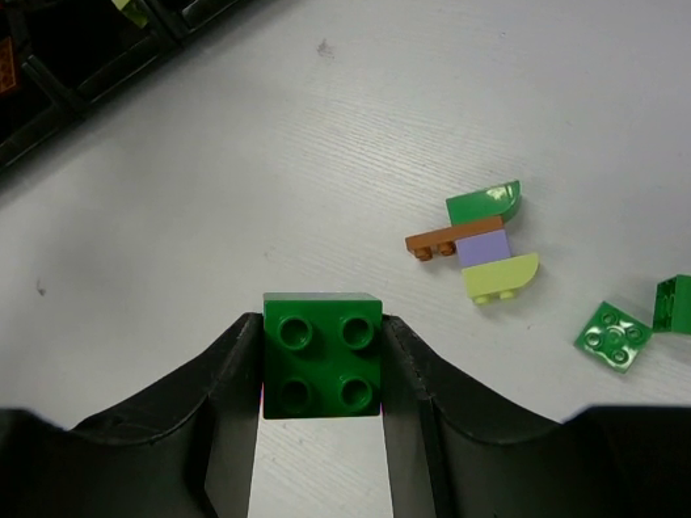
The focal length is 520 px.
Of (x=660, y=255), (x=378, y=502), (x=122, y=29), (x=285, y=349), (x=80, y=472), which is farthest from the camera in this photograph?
(x=122, y=29)

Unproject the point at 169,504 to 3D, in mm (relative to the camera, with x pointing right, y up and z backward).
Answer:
(-22, -30, -63)

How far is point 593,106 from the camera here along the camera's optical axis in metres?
0.351

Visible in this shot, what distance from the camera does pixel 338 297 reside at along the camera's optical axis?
0.141 m

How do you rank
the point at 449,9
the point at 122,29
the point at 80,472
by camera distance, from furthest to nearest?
the point at 122,29 > the point at 449,9 > the point at 80,472

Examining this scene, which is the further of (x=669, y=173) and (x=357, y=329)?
(x=669, y=173)

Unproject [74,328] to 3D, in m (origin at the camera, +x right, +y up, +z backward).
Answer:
(-0.255, -0.065, -0.472)

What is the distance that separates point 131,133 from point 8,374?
10.54 inches

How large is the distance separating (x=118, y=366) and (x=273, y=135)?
0.245m

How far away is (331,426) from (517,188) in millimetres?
211

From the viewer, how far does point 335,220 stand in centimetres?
40.1

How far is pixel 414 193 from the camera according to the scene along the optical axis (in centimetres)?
38.4

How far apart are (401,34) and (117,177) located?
0.290m

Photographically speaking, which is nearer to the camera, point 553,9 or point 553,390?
point 553,390

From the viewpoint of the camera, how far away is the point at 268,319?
0.440 feet

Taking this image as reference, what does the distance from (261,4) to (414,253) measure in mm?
274

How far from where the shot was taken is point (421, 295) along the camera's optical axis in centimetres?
37.1

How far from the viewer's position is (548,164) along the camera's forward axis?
1.167 ft

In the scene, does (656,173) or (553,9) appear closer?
(656,173)

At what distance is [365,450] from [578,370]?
153 millimetres

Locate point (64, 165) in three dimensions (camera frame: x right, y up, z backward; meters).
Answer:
(-0.285, 0.094, -0.507)

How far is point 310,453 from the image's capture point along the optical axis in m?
0.381

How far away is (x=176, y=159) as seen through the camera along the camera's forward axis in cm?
46.1
